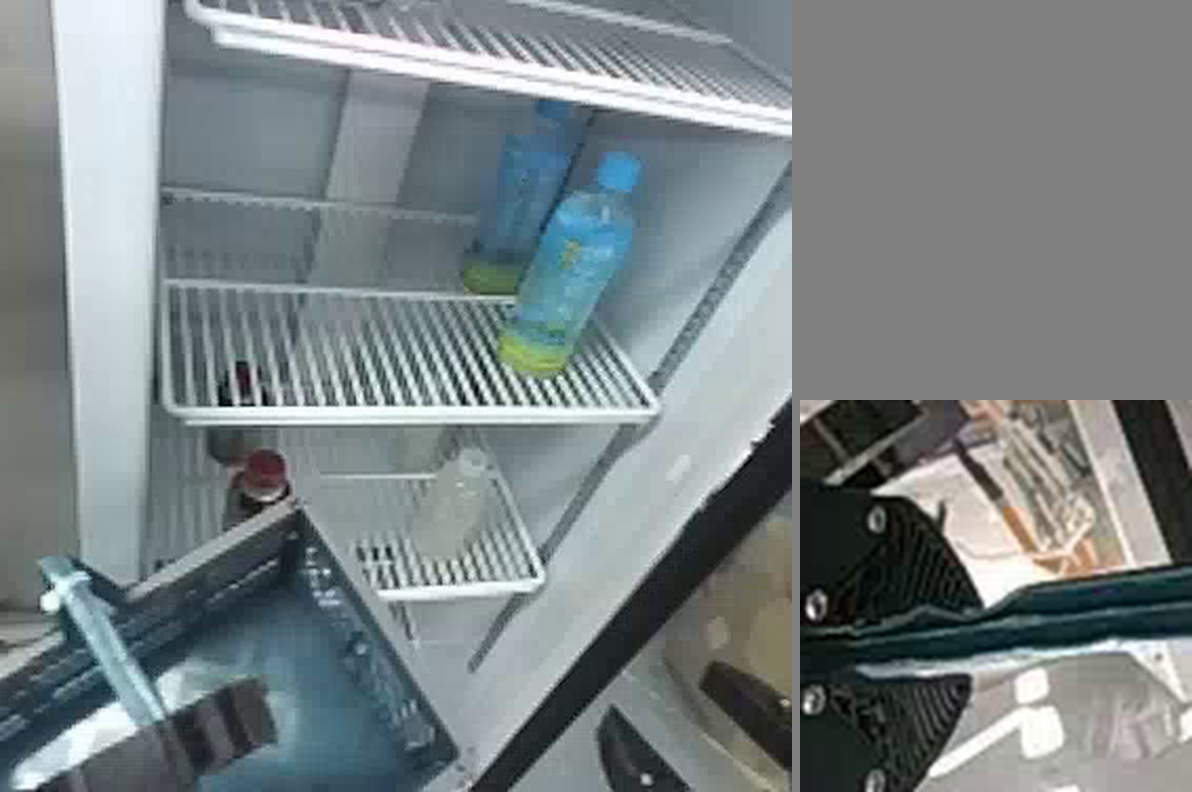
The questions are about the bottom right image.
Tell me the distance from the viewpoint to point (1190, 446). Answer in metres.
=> The depth at point (1190, 446) is 0.645 m.
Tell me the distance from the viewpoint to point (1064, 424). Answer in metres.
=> The depth at point (1064, 424) is 0.736 m.
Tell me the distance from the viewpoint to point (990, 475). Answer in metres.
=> The depth at point (990, 475) is 0.773 m.
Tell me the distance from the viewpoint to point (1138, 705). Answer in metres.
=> The depth at point (1138, 705) is 0.787 m.
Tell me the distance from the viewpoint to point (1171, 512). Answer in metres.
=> The depth at point (1171, 512) is 0.629 m.
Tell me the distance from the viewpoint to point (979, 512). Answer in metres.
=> The depth at point (979, 512) is 0.779 m.
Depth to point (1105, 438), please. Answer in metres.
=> The depth at point (1105, 438) is 0.714 m.
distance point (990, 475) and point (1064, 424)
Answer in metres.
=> Measured in 3D, the distance from point (990, 475) to point (1064, 424) is 0.086 m.
